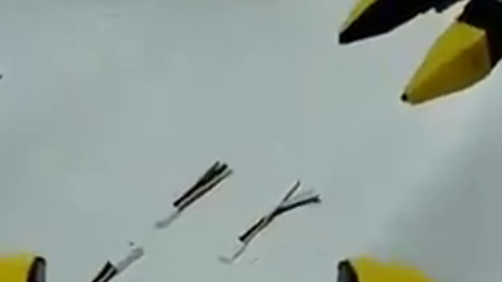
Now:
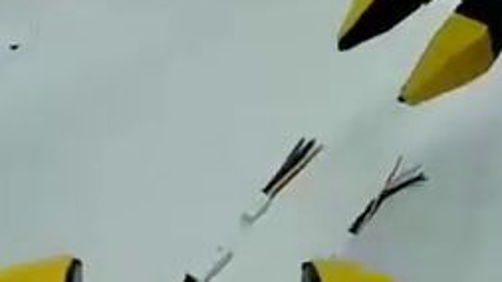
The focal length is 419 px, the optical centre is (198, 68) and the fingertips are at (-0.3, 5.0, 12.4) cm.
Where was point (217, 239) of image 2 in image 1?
[134, 239]
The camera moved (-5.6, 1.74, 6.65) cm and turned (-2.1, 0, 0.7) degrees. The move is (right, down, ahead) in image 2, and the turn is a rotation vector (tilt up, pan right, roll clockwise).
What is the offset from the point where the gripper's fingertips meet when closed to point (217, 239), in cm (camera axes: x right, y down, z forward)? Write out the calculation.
Same point in image 1: (134, 239)
Lens distortion: too large to triangulate
Depth: about 22.6 cm
Right of the camera: about 1.1 cm
Down from the camera: about 9.8 cm
From the fingertips = (right, down, depth) - fingertips = (1.1, 9.8, 22.6) - (-0.3, 5.0, 12.4) = (1.4, 4.8, 10.2) cm
Between the fingers? no
